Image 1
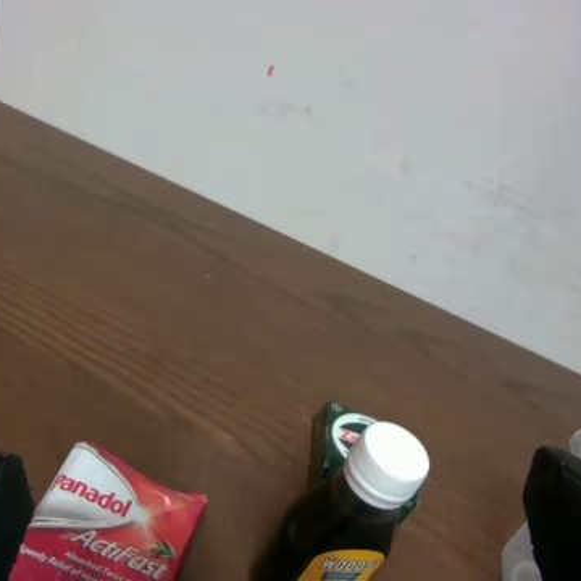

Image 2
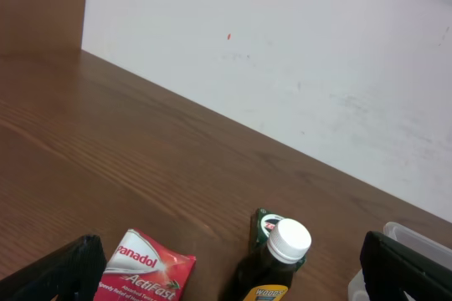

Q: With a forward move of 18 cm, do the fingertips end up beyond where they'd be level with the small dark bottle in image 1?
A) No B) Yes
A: B
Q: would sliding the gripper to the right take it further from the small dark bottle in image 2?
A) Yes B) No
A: B
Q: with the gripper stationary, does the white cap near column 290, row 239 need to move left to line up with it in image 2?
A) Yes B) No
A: A
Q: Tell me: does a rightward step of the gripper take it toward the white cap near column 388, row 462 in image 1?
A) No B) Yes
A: B
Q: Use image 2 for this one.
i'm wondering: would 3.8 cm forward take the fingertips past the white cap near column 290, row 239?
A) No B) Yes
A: A
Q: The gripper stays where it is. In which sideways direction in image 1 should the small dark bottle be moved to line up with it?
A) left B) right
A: A
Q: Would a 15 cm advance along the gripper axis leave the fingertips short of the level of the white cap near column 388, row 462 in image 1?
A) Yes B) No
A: B
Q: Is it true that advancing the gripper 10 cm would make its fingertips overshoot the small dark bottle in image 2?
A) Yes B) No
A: A
